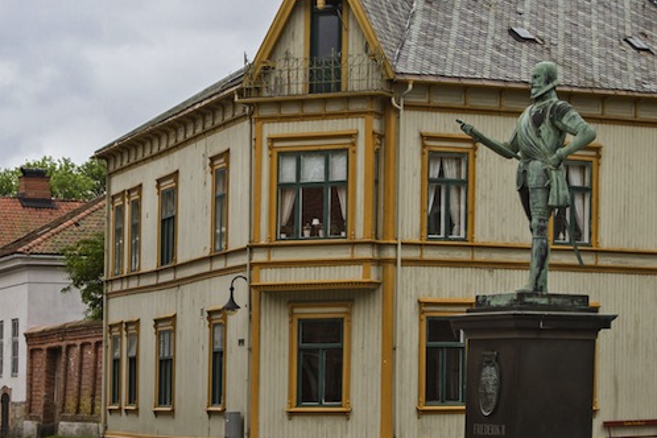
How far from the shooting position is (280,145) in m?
34.5

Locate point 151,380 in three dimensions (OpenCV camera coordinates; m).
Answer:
(-3.91, 3.57, 41.45)

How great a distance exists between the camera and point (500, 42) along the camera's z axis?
36176mm

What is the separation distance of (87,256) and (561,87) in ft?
60.5

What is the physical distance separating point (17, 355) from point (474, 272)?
72.5 feet

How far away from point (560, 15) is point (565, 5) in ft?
1.72

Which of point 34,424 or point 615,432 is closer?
point 615,432

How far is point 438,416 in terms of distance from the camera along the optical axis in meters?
34.2

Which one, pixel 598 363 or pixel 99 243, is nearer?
pixel 598 363

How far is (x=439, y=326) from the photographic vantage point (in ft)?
113

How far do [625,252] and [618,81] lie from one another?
3.29m

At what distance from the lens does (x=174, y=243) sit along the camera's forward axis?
40633 millimetres

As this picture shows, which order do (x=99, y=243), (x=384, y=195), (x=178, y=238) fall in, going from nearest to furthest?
(x=384, y=195) < (x=178, y=238) < (x=99, y=243)

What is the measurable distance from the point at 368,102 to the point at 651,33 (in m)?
7.48

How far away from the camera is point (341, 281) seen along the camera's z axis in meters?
33.9

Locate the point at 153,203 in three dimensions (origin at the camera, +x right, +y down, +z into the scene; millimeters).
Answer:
(-3939, -341, 42277)

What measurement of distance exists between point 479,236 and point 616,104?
3811 mm

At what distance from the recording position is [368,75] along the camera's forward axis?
3405cm

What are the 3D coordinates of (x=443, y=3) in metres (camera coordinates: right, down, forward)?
(2.26, -4.22, 36.86)

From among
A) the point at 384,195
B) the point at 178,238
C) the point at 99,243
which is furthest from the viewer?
the point at 99,243

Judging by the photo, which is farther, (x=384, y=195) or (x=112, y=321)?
(x=112, y=321)

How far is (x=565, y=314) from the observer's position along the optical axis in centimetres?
1696

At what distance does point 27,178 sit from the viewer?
67264 mm
